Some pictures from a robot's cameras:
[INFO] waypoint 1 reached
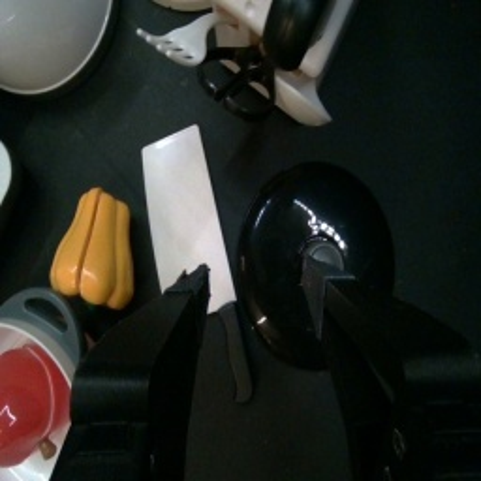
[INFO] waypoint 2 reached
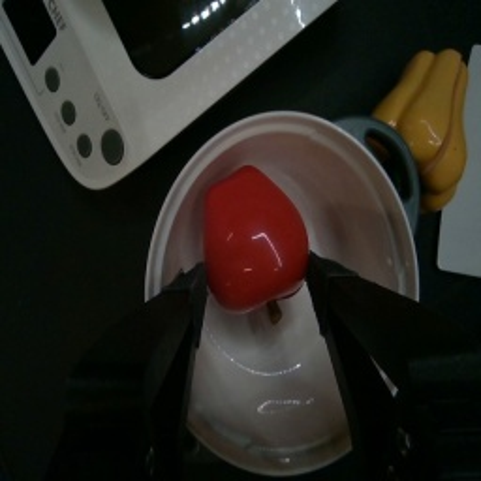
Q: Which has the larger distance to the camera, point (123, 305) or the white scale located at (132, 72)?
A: point (123, 305)
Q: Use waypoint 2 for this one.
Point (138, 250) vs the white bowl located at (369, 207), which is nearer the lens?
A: the white bowl located at (369, 207)
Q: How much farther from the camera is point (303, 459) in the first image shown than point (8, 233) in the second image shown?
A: 3.0 centimetres
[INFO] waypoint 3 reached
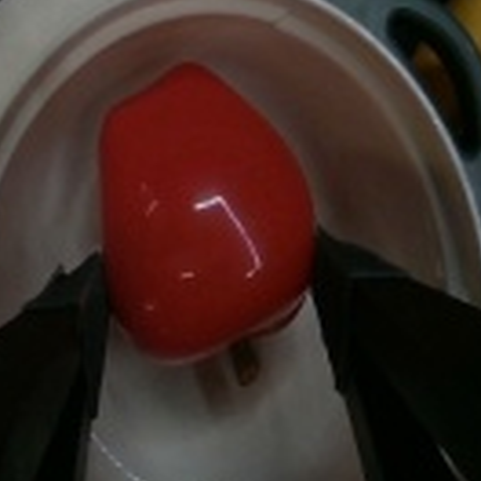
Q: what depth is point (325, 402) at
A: 16.3 centimetres
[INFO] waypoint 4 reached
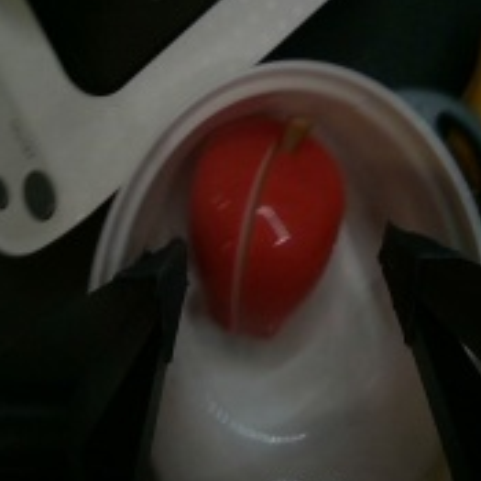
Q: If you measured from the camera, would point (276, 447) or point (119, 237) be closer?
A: point (119, 237)
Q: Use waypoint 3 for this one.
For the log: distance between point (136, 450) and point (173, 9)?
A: 9.1 centimetres
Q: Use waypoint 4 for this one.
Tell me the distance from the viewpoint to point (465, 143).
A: 14.7 centimetres
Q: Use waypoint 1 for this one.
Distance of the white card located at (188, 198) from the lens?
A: 21.8 centimetres
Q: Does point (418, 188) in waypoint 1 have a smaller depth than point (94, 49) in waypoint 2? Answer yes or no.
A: no
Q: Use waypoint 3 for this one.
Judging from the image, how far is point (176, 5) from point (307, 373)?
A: 8.5 centimetres
